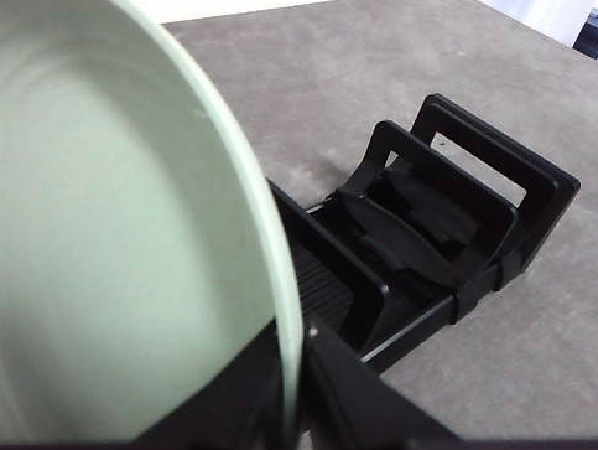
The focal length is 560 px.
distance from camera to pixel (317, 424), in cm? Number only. 10.1
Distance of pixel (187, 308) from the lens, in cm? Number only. 15.5
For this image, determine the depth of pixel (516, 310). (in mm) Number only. 371
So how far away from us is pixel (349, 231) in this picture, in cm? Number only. 38.2
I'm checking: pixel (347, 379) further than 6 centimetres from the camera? Yes
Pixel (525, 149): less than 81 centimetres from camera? Yes
